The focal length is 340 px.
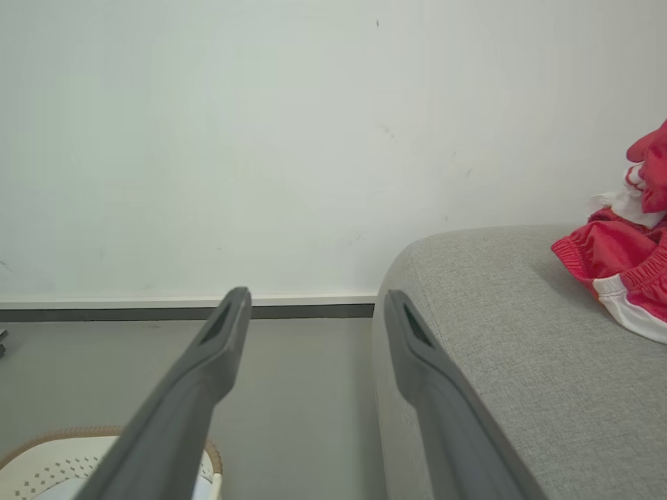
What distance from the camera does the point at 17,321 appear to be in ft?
2.73

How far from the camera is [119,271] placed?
0.78m

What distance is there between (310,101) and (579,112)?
0.47m

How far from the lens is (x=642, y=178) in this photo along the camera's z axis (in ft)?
0.93

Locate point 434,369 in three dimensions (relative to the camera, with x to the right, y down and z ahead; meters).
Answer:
(0.023, 0.027, 0.076)

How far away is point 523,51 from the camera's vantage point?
572 mm

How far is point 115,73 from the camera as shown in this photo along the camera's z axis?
0.59 m

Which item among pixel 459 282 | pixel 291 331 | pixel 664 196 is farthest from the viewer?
pixel 291 331

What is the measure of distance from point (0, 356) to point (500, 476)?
1.08m

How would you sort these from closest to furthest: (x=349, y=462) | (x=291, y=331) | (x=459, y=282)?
(x=459, y=282), (x=349, y=462), (x=291, y=331)

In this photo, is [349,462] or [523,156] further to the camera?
[523,156]

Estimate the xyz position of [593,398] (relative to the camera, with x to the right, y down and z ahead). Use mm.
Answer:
(172, 98, 216)

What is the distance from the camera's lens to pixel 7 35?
22.01 inches

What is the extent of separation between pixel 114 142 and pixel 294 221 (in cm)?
37.3

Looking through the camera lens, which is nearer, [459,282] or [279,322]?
[459,282]

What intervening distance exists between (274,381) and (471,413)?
665 mm

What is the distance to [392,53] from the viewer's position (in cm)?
57.6

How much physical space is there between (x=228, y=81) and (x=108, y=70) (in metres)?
0.21

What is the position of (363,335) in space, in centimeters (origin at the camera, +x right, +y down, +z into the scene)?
(6.6, 19.9, 77.5)

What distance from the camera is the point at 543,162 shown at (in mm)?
652

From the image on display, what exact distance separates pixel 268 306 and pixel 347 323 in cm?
19.5

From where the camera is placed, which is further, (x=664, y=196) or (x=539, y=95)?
(x=539, y=95)

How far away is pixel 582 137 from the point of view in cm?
63.1
